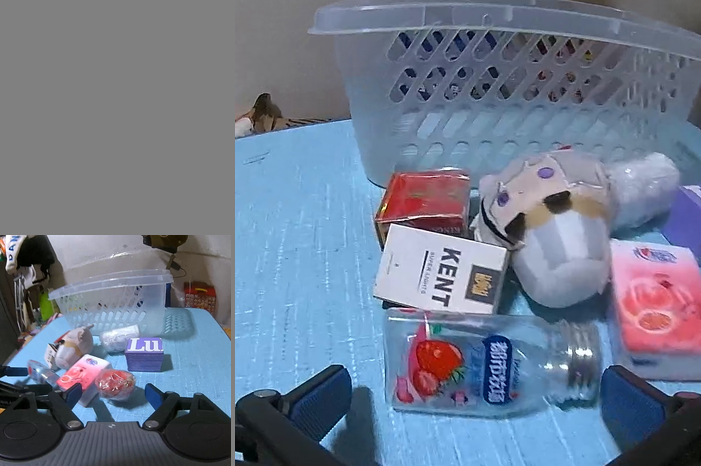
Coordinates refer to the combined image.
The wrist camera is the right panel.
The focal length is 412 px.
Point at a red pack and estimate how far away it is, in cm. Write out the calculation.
Position in the image: (425, 205)
Opposite edges: (377, 211), (468, 203)
Size in the image = √((468 - 377)² + (211 - 203)²) = 91 px
Real size ≈ 4.9 cm
Depth = focal length × real size / size in the image = 412 × 4.9 / 91 = 22.2 cm
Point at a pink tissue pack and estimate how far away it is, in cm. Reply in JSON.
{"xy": [663, 309], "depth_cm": 16.4}
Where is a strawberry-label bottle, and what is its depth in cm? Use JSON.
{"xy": [487, 364], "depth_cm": 14.1}
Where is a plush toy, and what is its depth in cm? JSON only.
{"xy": [558, 238], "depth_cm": 16.8}
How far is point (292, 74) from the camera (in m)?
0.86
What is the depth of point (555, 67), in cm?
21.6
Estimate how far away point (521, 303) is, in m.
0.20
